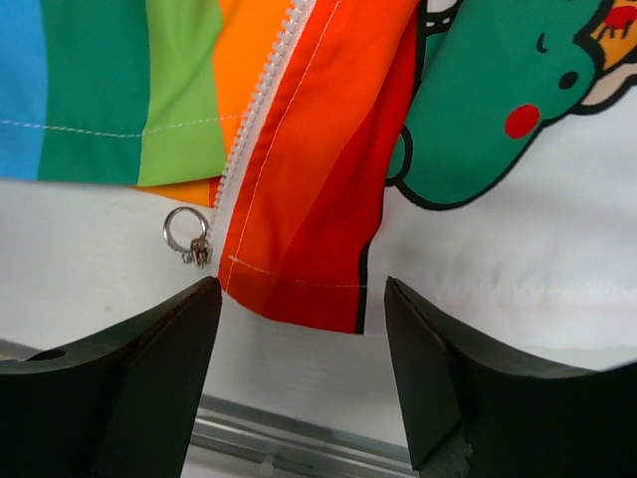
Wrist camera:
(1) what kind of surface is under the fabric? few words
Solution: a plain white surface
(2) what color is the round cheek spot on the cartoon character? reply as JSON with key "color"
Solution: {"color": "red"}
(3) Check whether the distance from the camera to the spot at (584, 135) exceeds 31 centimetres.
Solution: no
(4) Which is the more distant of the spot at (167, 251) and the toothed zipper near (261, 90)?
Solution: spot at (167, 251)
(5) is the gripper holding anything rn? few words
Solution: nothing, jaws are open
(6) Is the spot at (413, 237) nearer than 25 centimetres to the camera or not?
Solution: yes
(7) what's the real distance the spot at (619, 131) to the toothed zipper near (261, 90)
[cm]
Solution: 13.0
